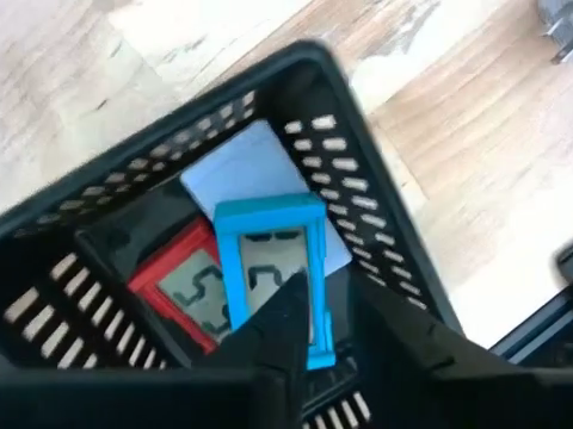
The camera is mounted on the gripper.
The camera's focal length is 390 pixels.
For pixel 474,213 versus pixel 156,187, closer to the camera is pixel 156,187.
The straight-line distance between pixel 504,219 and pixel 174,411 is eighteen centimetres.
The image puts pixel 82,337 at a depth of twelve centimetres.
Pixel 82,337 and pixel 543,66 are twenty centimetres apart.
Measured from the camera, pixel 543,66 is sixteen centimetres away.
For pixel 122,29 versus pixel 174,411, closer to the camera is pixel 174,411.
